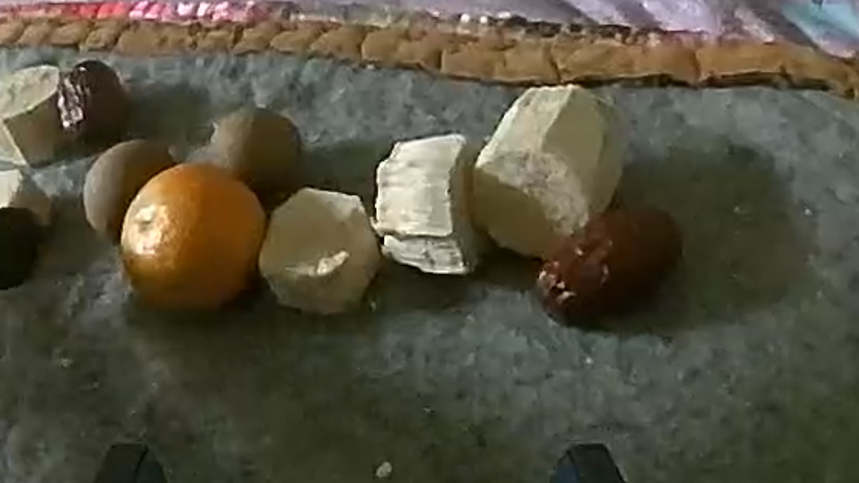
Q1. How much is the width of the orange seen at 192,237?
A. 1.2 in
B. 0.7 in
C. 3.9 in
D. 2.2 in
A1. A

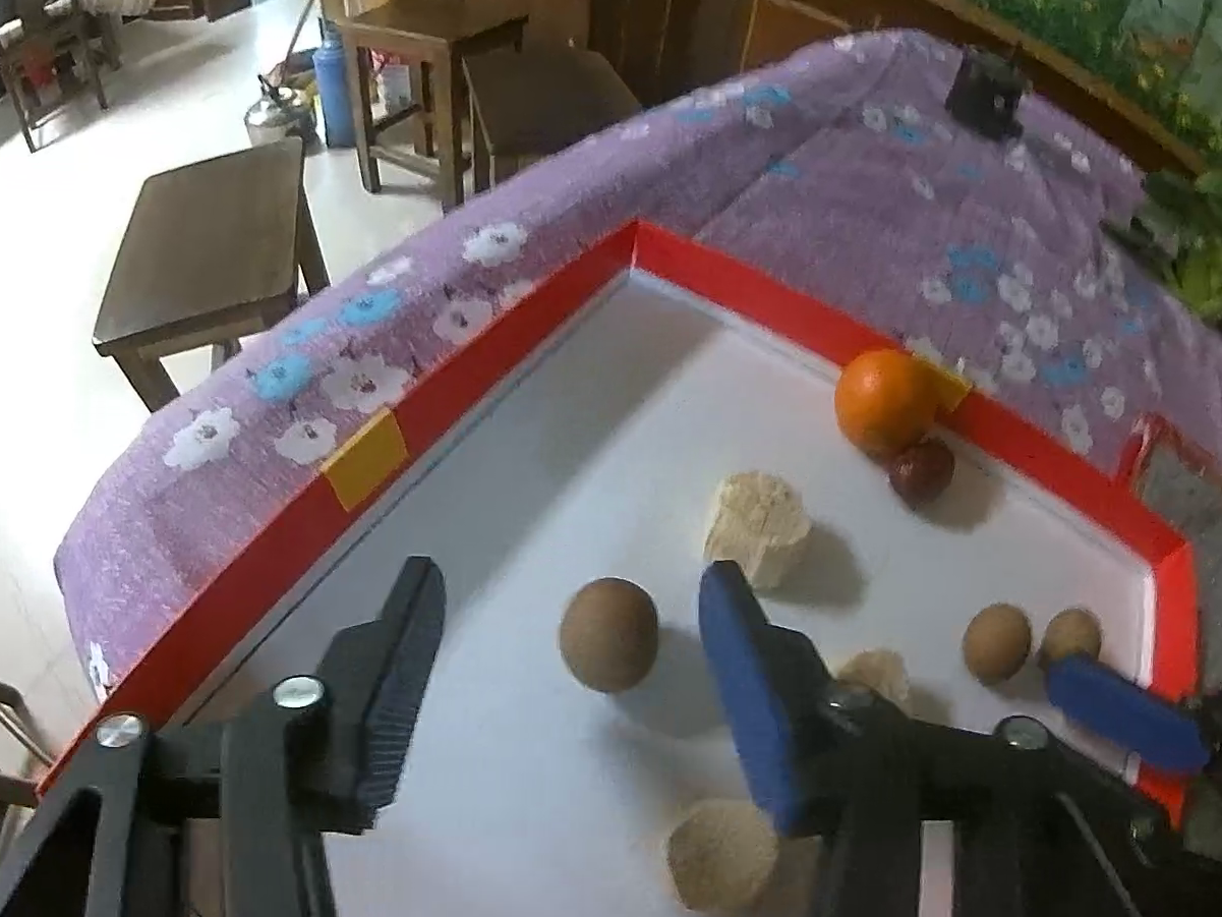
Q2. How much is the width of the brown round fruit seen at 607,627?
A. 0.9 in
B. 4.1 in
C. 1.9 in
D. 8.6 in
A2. A

